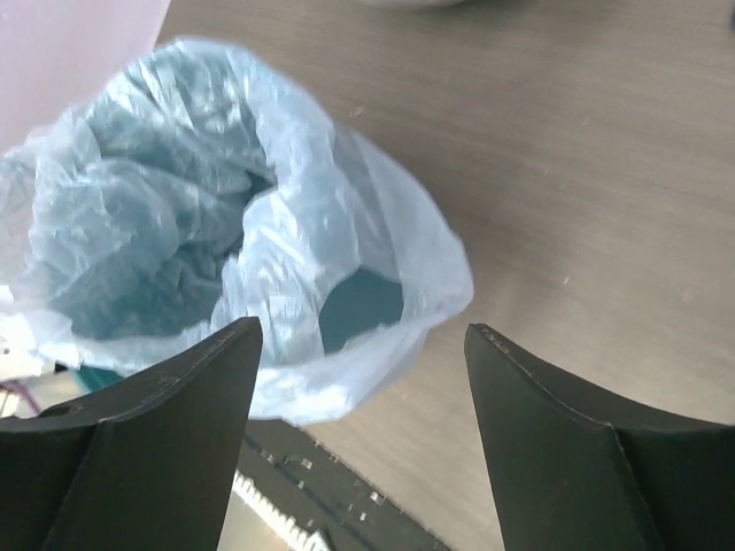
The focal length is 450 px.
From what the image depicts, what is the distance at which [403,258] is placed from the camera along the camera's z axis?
0.849ft

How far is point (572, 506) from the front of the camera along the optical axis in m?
0.072

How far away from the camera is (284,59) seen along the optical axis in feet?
1.973

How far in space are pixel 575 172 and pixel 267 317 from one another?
1.118ft

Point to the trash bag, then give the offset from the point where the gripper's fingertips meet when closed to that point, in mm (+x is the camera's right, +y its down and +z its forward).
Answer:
[230, 241], offset (-133, -51, 289)

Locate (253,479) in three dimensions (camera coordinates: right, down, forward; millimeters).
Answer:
(-148, 260, 570)

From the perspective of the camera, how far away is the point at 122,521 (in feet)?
0.233

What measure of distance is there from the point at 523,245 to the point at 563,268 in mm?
44

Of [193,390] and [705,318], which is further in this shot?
[705,318]

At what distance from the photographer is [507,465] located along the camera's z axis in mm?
106

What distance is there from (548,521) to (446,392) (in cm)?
39.5

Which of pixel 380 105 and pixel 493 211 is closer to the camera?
pixel 493 211

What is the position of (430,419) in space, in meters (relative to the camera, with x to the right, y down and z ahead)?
(0.064, 0.152, 0.473)

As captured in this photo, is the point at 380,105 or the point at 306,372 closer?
the point at 306,372

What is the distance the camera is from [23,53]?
65.7cm

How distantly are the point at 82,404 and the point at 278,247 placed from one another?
148mm

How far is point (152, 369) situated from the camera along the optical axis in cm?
9.7

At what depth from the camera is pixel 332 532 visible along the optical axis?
514 mm
